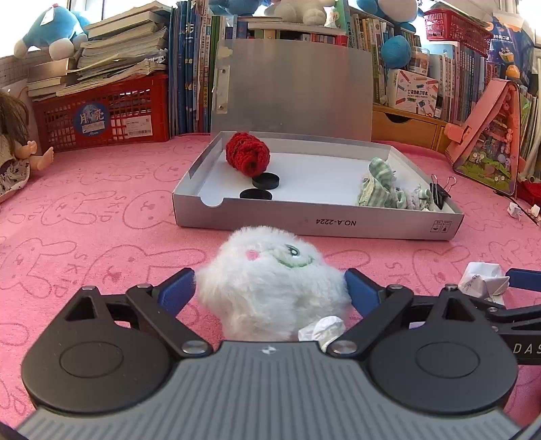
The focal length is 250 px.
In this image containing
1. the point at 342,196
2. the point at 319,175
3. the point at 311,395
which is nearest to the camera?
the point at 311,395

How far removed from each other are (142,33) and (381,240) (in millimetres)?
531

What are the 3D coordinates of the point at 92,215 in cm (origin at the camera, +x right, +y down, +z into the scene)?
(-20.7, 0.3, 24.1)

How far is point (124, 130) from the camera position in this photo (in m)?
0.458

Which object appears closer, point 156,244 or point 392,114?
point 156,244

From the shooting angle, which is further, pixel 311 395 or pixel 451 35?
pixel 451 35

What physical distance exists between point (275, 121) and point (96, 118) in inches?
15.75

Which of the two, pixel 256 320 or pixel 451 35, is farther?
pixel 451 35

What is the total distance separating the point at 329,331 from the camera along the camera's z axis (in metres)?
0.104

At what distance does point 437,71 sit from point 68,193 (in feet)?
2.614

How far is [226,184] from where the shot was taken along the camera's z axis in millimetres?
307

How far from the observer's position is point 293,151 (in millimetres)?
418

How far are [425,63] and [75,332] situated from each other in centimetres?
69.4

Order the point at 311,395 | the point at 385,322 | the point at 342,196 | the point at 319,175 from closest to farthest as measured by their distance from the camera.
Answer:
the point at 311,395 < the point at 385,322 < the point at 342,196 < the point at 319,175

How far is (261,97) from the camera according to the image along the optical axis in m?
0.459

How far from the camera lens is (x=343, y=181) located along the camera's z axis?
33.7 centimetres

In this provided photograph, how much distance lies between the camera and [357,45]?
18.71 inches

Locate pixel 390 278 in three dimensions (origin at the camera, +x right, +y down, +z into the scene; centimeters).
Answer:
(10.1, 5.5, 19.1)

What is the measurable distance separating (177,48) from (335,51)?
0.319 meters

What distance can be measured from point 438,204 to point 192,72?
0.483m

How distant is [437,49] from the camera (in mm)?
462

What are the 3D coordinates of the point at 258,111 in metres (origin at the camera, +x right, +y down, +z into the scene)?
(-0.024, -0.198, 0.466)

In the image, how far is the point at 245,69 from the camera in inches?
17.34
